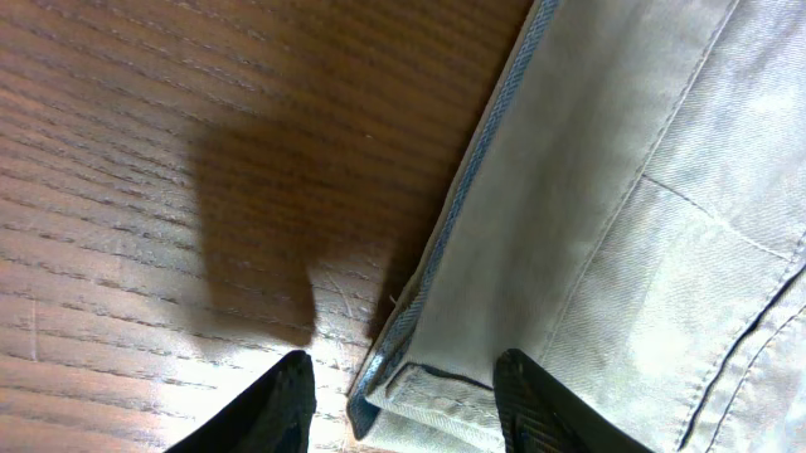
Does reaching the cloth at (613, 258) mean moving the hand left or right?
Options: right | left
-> right
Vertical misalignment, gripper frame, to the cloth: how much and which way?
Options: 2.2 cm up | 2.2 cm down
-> 2.2 cm up
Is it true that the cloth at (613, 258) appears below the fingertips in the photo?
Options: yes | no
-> no
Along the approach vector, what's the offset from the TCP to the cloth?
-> 1.5 cm
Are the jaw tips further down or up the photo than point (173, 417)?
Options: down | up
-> up
